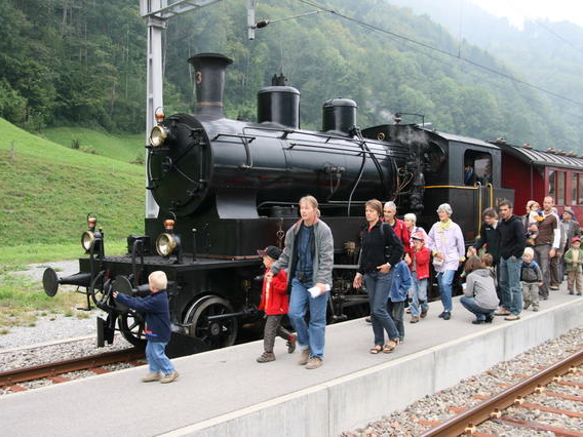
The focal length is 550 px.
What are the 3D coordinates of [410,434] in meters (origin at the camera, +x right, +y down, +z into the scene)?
(0.97, 1.77, 4.51)

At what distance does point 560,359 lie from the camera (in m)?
7.13

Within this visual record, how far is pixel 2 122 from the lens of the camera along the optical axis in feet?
114

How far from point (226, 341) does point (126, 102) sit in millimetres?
60577

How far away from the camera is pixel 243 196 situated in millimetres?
6960

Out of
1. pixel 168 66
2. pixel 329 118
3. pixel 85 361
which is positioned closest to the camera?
pixel 85 361

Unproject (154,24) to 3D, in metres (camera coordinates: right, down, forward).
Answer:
(-2.59, -3.68, 10.49)

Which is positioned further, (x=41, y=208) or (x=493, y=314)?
(x=41, y=208)

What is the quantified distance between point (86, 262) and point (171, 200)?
1.28m

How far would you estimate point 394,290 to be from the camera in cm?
617

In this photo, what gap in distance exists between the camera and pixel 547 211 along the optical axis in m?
9.66

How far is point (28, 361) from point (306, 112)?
60315mm

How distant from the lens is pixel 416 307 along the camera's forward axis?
7.36m

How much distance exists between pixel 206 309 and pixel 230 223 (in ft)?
3.41

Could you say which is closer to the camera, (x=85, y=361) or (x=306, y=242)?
(x=306, y=242)

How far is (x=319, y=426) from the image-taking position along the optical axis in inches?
165

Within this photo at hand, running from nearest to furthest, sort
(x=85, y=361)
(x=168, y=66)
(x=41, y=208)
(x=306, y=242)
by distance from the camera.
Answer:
(x=306, y=242)
(x=85, y=361)
(x=41, y=208)
(x=168, y=66)

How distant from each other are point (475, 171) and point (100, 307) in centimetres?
793

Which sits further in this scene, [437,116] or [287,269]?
[437,116]

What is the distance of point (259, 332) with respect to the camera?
280 inches

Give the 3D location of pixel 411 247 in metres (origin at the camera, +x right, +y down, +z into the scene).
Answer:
(1.55, 0.38, 7.12)

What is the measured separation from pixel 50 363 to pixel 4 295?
16.8 ft

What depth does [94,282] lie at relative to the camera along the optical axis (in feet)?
21.3
